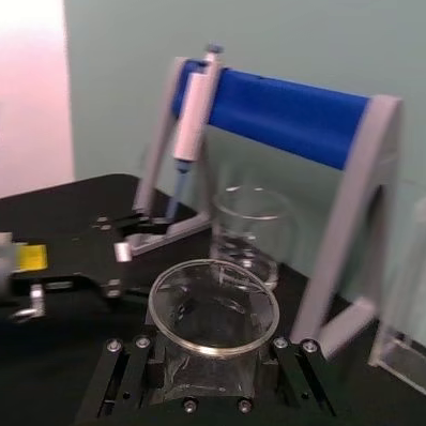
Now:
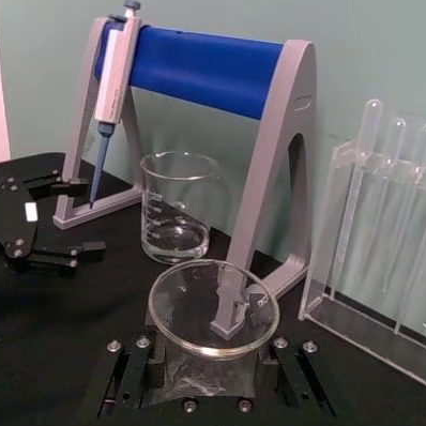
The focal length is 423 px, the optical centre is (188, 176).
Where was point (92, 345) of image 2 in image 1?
hidden
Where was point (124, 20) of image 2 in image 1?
[206, 64]
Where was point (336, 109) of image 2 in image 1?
[417, 157]
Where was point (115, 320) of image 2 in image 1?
hidden
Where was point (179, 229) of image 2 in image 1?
[247, 262]
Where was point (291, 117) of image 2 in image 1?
[375, 169]
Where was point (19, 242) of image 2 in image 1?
[114, 282]
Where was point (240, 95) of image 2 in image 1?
[323, 145]
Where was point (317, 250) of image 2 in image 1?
[393, 297]
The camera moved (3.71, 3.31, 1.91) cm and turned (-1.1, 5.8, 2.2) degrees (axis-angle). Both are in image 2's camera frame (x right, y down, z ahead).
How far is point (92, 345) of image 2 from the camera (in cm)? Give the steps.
Match in image 1: hidden, so can't triangulate
Estimated depth ~ 38.3 cm
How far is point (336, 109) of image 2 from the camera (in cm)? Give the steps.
Match in image 1: (417, 157)
Lens distortion: small
Without the rotation = (417, 157) rotated by (1.1, -5.8, -2.2) degrees = (364, 142)
Shift in y = 142 - 109 = 33 px
Pixels from centre = 142 - 176 = -34 px
Depth = (focal length * move down - pixels from centre * move ahead) / shift = (423 * 3.31 - (-34) * 1.91) / 33 = (1400.13 - (-64.94)) / 33 = 1465.07 / 33 = 44.4 cm
